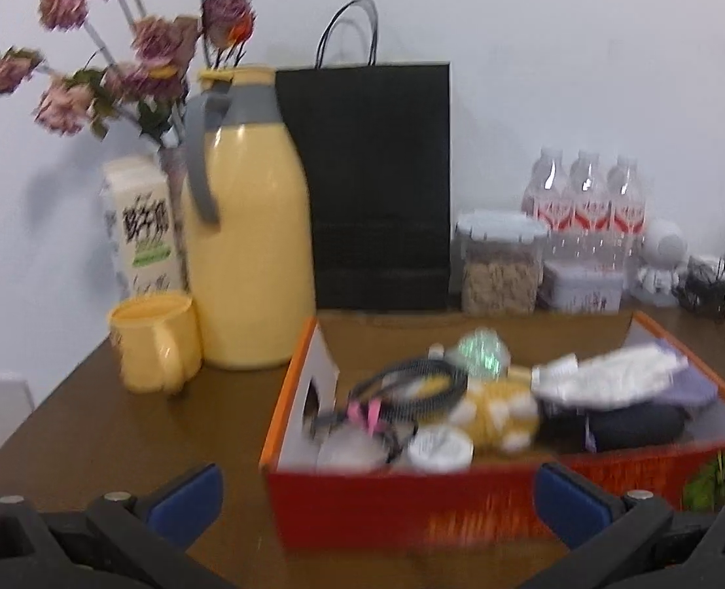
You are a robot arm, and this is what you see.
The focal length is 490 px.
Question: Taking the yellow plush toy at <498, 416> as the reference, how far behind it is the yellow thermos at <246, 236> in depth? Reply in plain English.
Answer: My estimate is 13.7 cm.

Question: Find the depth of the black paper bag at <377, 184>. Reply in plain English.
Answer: Estimated at 59.9 cm.

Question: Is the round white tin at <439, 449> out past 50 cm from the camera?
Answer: No.

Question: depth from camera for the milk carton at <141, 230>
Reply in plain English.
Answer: The milk carton at <141, 230> sits about 55.2 cm away.

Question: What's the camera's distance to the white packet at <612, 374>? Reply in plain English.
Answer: It's 29.8 cm away.

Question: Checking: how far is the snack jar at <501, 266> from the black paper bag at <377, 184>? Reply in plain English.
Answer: 18.6 cm

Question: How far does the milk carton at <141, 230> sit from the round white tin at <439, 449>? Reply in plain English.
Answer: I get 44.9 cm.

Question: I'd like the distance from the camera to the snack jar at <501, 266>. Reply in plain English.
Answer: 60.2 cm from the camera.

